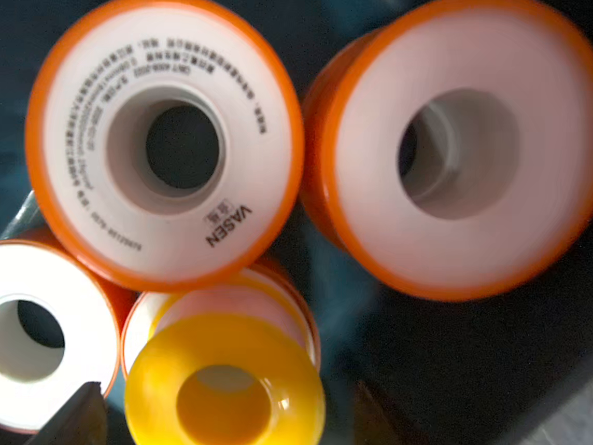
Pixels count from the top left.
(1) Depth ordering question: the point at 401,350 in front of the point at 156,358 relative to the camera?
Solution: no
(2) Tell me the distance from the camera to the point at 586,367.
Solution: Roughly 98mm.
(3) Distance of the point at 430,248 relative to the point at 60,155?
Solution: Approximately 97mm.
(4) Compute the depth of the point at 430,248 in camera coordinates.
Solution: The camera is 100mm from the point at 430,248.
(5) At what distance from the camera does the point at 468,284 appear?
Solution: Somewhere near 103mm.
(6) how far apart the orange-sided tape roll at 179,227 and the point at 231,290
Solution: It's about 28mm.
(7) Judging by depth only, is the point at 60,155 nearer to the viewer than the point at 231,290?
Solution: yes
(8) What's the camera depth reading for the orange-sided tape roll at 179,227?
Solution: Around 87mm.
